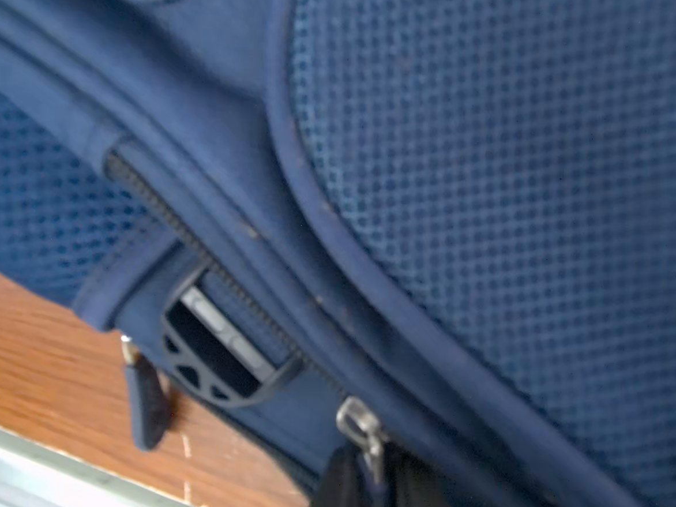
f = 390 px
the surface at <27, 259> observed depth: 9.4 centimeters
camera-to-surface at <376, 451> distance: 8.7 centimeters
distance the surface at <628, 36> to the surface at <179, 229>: 8.9 centimeters
